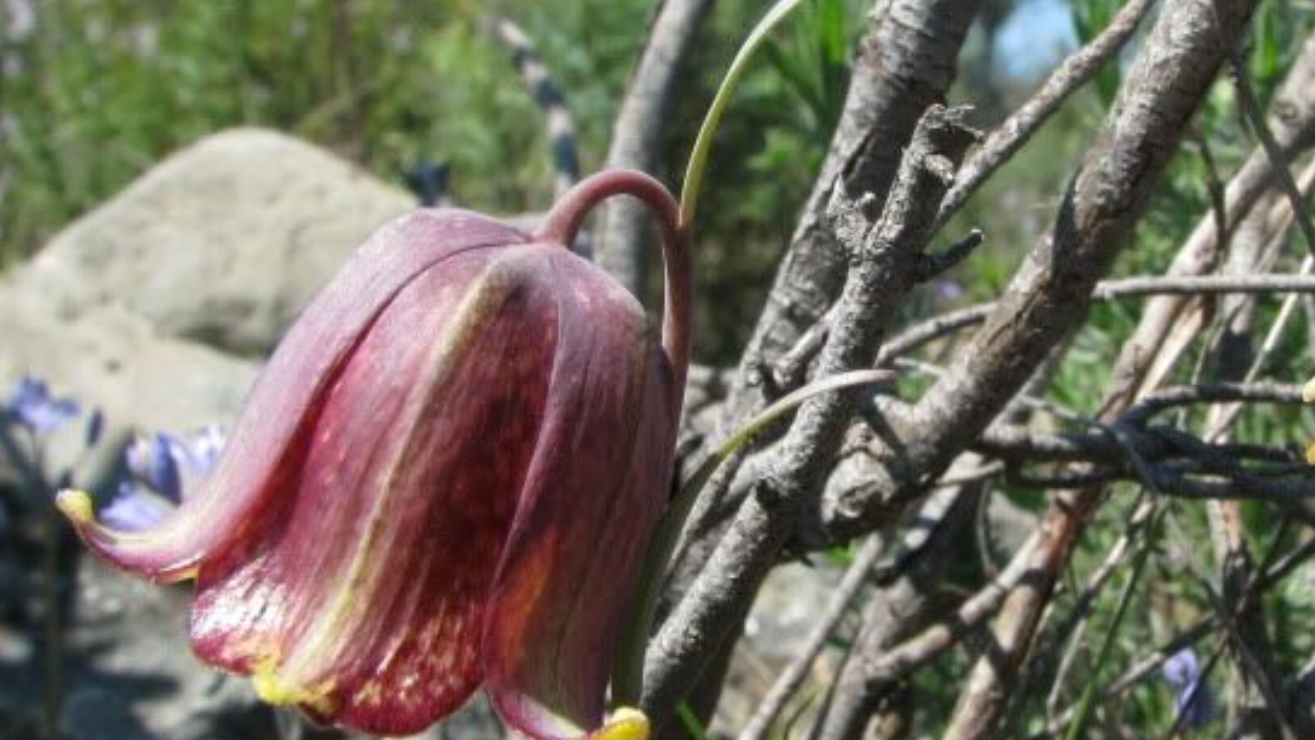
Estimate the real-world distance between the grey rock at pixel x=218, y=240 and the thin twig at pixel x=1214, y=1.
77cm
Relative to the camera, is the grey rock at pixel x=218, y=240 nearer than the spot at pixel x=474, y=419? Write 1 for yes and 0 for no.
0
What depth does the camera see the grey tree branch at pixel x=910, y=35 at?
36cm
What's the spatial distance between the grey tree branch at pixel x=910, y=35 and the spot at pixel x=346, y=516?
11cm
